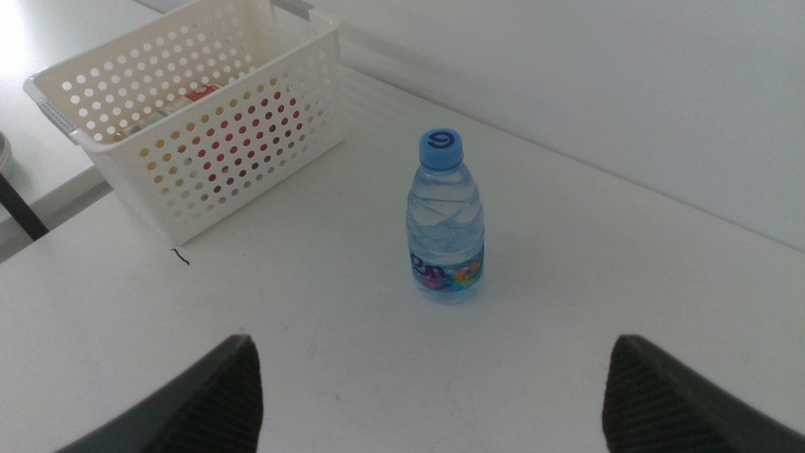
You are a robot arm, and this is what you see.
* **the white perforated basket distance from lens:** 52.1cm
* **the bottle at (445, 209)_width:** 5.9cm
